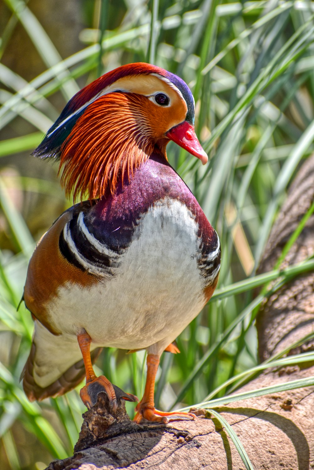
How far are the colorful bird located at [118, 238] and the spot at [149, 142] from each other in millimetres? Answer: That's roughly 92 millimeters.
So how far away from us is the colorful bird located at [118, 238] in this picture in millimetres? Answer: Looks like 527 millimeters.
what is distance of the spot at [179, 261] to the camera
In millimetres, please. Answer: The spot at [179, 261] sits about 536 millimeters away.
